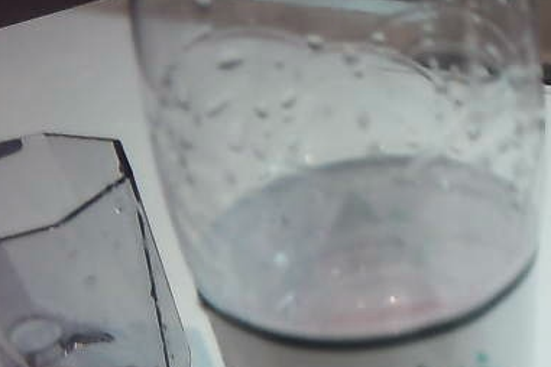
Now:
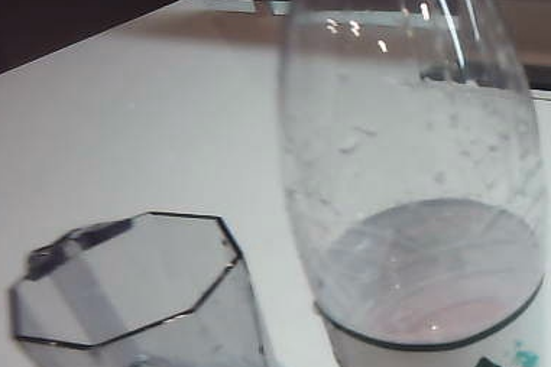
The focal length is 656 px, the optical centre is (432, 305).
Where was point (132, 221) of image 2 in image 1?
[22, 142]
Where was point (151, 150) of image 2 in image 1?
[104, 114]
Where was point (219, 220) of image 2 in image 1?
[116, 143]
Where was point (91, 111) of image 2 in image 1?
[51, 74]
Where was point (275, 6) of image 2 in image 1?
out of view
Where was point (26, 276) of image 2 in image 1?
out of view
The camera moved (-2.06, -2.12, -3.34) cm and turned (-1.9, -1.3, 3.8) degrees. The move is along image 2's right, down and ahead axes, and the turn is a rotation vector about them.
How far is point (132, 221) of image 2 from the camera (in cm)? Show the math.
Match in image 1: (22, 142)
Lens distortion: small
Without the rotation = (22, 142) rotated by (1.9, 1.3, -3.8) degrees = (29, 148)
Disparity in x = 29 - 132 = -103 px
Pixels from centre = 29 - 432 = -403 px
Depth = (focal length * move right - pixels from centre * move ahead) / disparity = (656 * (-2.06) - (-403) * (-3.34)) / (-103) = (-1351.36 - 1346.02) / (-103) = -2697.38 / (-103) = 26.2 cm
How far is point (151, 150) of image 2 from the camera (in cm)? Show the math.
Match in image 1: (104, 114)
Lens distortion: small
Without the rotation = (104, 114) rotated by (1.9, 1.3, -3.8) degrees = (107, 114)
Disparity in x = 107 - 151 = -44 px
Pixels from centre = 107 - 432 = -325 px
Depth = (focal length * move right - pixels from centre * move ahead) / disparity = (656 * (-2.06) - (-325) * (-3.34)) / (-44) = (-1351.36 - 1085.5) / (-44) = -2436.86 / (-44) = 55.4 cm
